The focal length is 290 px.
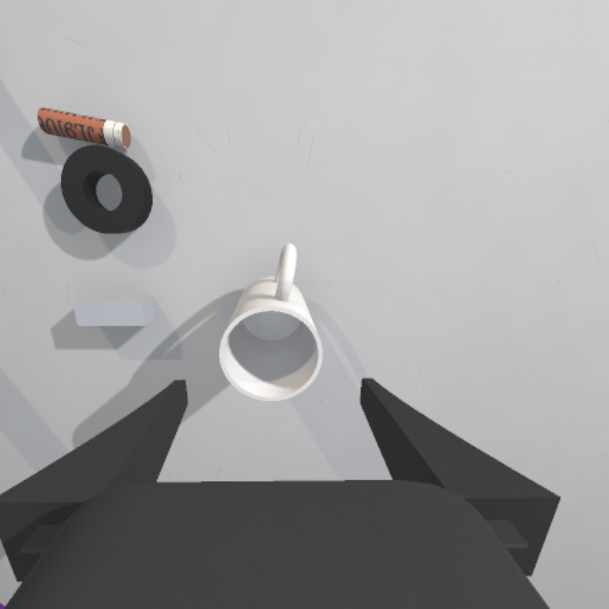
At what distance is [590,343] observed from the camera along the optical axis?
0.347 meters

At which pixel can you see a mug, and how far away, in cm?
(272, 337), 30.2 cm

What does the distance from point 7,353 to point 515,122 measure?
0.533 meters

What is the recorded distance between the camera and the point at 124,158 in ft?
0.764

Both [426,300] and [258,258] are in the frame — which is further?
[426,300]

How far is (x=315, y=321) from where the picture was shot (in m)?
0.307

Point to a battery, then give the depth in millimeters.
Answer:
(83, 128), 225 millimeters

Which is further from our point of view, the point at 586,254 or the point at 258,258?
the point at 586,254

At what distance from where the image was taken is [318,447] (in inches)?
13.70

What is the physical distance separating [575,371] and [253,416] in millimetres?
361

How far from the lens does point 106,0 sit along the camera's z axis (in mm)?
223

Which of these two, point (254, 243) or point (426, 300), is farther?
point (426, 300)

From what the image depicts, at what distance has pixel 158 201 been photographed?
0.856 feet

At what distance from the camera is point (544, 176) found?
0.972ft

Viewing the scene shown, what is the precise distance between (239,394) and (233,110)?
272 millimetres

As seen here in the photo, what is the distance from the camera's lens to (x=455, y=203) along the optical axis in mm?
293

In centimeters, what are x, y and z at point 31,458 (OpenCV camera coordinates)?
(-33.5, 18.9, 31.1)

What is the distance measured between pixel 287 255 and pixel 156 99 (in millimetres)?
180

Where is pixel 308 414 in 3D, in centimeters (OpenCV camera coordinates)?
(0.1, 12.9, 33.5)
